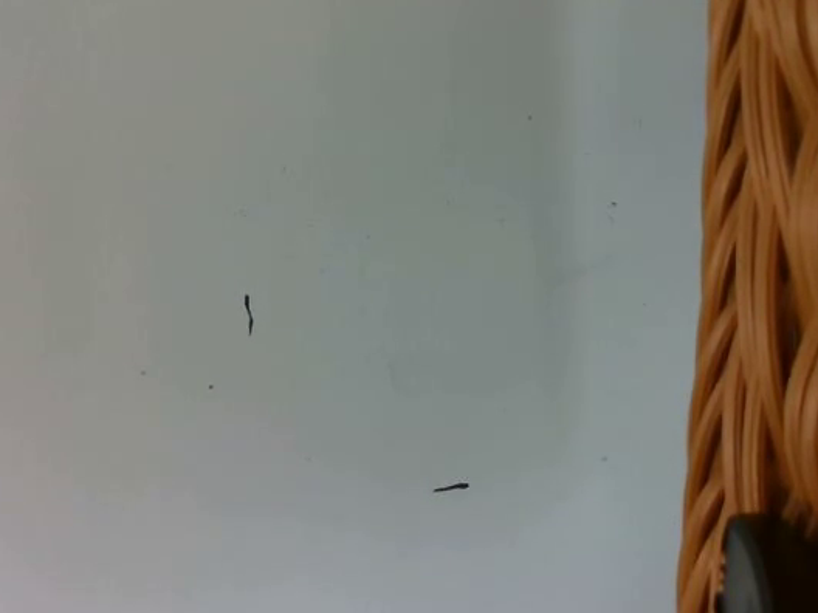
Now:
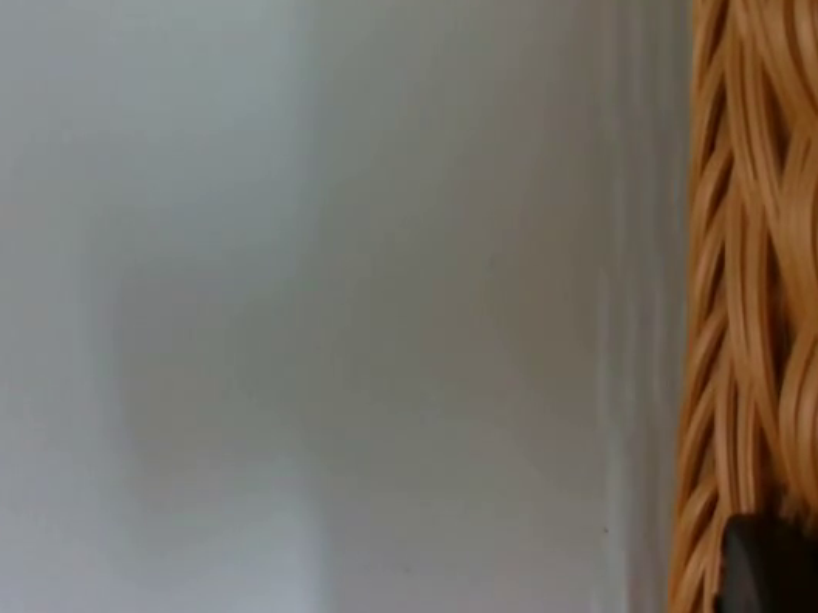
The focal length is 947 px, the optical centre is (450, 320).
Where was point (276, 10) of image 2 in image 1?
out of view
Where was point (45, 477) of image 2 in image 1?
[5, 98]
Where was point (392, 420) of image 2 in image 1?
[175, 99]
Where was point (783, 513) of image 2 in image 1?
on the gripper
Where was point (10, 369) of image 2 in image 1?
out of view
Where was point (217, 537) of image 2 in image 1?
[86, 141]
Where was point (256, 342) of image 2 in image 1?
[104, 50]
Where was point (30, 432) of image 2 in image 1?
out of view
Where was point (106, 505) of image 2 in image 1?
[32, 115]
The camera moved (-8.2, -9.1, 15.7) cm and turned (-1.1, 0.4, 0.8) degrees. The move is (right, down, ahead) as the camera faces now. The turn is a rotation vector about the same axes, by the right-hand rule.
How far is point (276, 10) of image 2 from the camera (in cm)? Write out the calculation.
Same point in image 1: out of view, so can't triangulate
Depth ≈ 13.4 cm
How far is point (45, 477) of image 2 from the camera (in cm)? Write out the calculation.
Same point in image 1: (5, 98)
Lens distortion: small
With the camera's turn undone = (5, 98) rotated by (1.1, -0.4, -0.8) degrees = (-8, 84)
Parallax in y = 84 - 477 = -393 px
Pixels from centre = 84 - 320 = -236 px
Depth = (focal length · move down - pixels from centre · move ahead) / parallax = (947 · (-9.1) - (-236) · 15.7) / (-393) = (-8617.7 - (-3705.2)) / (-393) = -4912.5 / (-393) = 12.5 cm
